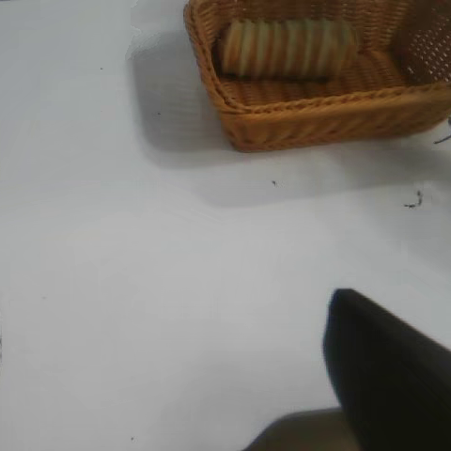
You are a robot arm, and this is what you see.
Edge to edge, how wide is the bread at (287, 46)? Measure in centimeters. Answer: Approximately 5.6 centimeters
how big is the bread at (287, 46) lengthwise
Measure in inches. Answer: Approximately 5.4 inches
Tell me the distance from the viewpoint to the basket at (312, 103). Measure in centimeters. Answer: Approximately 37.8 centimeters
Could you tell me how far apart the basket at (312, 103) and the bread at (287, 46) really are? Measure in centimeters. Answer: Approximately 11.5 centimeters
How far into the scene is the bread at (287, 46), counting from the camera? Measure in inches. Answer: Approximately 18.3 inches
